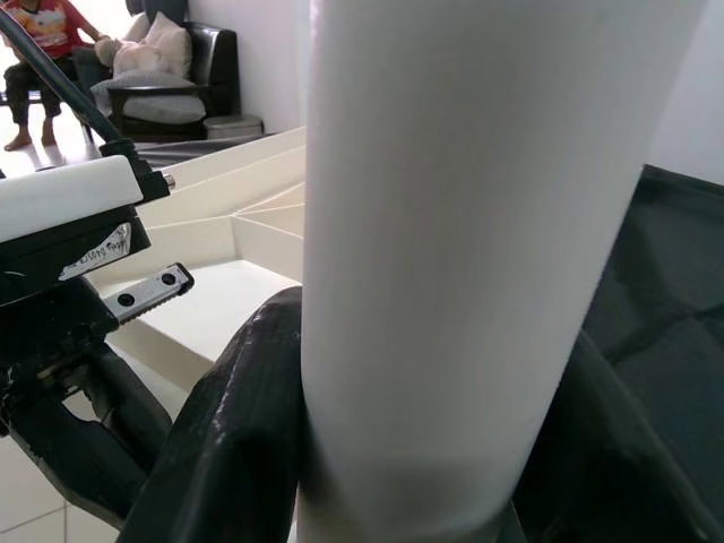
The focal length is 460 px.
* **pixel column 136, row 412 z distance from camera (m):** 0.159
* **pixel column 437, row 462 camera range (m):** 0.056
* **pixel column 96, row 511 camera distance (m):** 0.142
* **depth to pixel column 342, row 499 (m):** 0.061
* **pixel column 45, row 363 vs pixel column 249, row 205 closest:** pixel column 45, row 363
